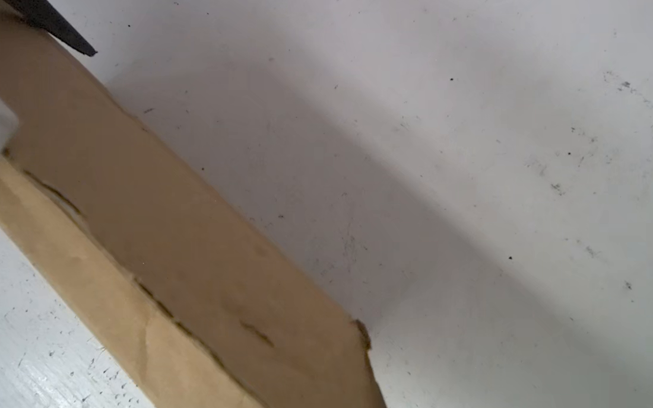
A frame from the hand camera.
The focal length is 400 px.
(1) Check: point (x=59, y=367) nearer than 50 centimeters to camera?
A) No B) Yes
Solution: B) Yes
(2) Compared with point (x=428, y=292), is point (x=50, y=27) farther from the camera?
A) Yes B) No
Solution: B) No
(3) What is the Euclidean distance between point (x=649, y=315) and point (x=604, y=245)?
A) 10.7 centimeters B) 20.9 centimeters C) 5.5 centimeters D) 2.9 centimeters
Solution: C) 5.5 centimeters
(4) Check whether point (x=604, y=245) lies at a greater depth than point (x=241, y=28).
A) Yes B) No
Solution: B) No
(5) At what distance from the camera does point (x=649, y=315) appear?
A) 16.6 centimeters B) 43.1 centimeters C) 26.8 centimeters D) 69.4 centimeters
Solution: C) 26.8 centimeters
